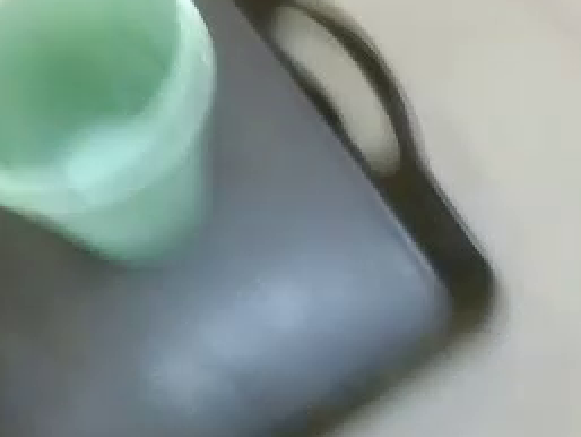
Which one is farther, camera-wise: the spot at pixel (100, 229) or the spot at pixel (394, 80)? Use a full sentence. Answer: Comparing how far the spot at pixel (100, 229) and the spot at pixel (394, 80) are from the camera, the farther is the spot at pixel (394, 80).
I need the actual distance from the spot at pixel (100, 229) to the spot at pixel (353, 408), not the on-screen one. Use a full sentence. Answer: Going straight from the spot at pixel (100, 229) to the spot at pixel (353, 408) covers 0.150 m.
Could you estimate how far the spot at pixel (577, 5) is from the camera? Use a full sentence. Answer: Seen from the camera, the spot at pixel (577, 5) lies at a depth of 0.431 m.
